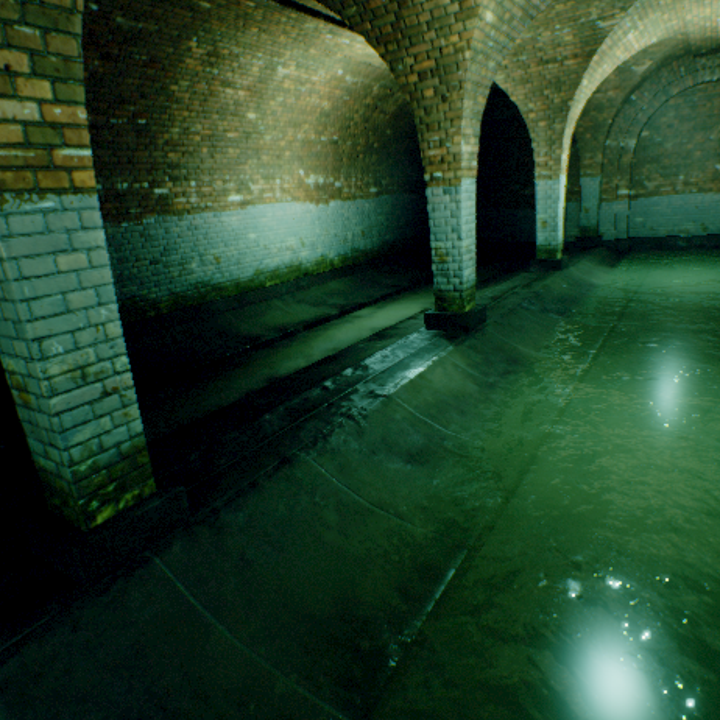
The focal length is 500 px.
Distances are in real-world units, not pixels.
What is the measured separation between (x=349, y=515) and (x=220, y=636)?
3.64ft

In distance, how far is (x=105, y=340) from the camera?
8.27ft

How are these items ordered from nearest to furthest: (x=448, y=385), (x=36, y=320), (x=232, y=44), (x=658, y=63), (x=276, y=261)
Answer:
(x=36, y=320) < (x=448, y=385) < (x=232, y=44) < (x=276, y=261) < (x=658, y=63)

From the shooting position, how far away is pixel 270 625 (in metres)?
2.54

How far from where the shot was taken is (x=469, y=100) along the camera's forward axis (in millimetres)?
5688

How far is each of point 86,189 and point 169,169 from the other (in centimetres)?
654

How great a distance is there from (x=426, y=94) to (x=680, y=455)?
15.0 ft

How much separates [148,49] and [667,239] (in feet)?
43.0

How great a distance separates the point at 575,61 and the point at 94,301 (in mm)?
9333

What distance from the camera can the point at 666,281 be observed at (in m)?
10.7

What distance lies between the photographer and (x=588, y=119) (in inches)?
507

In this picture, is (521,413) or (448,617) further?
(521,413)

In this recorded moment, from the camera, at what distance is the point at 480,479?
148 inches

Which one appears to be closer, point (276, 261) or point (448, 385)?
point (448, 385)

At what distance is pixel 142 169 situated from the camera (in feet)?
25.5

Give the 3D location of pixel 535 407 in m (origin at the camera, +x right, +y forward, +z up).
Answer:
(1.70, 4.88, -0.46)

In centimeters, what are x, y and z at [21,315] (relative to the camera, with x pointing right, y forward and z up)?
(-153, 222, 20)

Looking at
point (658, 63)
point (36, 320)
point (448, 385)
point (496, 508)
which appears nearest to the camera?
point (36, 320)

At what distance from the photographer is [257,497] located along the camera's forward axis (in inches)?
126

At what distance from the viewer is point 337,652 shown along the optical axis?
242 centimetres

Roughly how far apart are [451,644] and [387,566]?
54 cm

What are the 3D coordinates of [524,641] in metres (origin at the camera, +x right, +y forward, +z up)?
(0.83, 2.55, -1.42)

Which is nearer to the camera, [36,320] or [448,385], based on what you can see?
[36,320]
